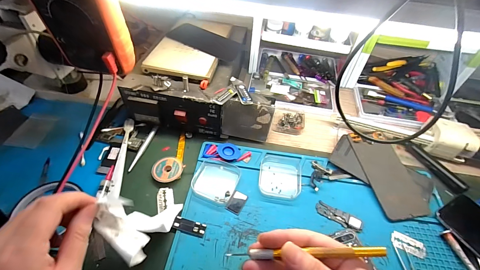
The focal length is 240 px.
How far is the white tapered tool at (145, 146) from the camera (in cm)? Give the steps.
Opposite edges: (157, 126), (128, 172)
Actual size across the view ≈ 9.0 cm
Size in the image = sqrt((157 - 128)^2 + (172 - 126)^2) = 54 px
Distance = focal length * actual size / size in the image = 240 * 9.0 / 54 = 40.0 cm
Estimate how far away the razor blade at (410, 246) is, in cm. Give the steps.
Opposite edges: (390, 236), (426, 253)
Actual size across the view ≈ 5.3 cm
Size in the image = sqrt((426 - 390)^2 + (253 - 236)^2) = 40 px
Distance = focal length * actual size / size in the image = 240 * 5.3 / 40 = 31.8 cm
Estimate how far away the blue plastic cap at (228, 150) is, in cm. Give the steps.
Opposite edges: (217, 151), (240, 151)
Actual size across the view ≈ 3.8 cm
Size in the image = 240 - 217 = 23 px
Distance = focal length * actual size / size in the image = 240 * 3.8 / 23 = 39.7 cm
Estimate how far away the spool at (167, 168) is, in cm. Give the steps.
Opposite edges: (151, 170), (183, 170)
Actual size across the view ≈ 4.9 cm
Size in the image = 183 - 151 = 32 px
Distance = focal length * actual size / size in the image = 240 * 4.9 / 32 = 36.8 cm
